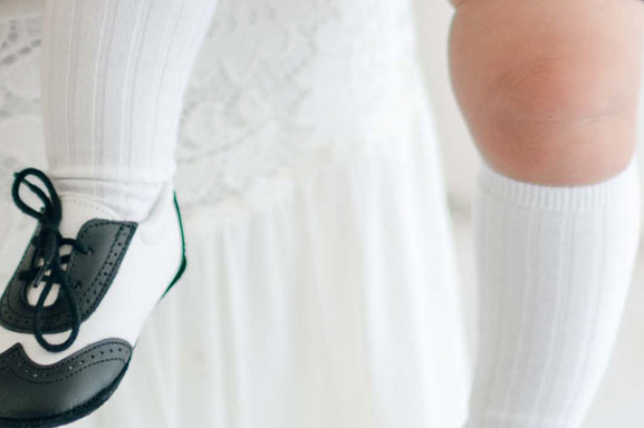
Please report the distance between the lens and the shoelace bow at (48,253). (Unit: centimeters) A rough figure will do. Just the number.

80

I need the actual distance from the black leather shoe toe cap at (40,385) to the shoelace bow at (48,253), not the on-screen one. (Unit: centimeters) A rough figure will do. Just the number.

5

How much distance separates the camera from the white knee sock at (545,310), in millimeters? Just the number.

874

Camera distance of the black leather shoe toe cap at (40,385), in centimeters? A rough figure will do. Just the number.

78

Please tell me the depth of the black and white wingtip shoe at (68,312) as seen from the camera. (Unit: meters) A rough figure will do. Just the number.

0.80

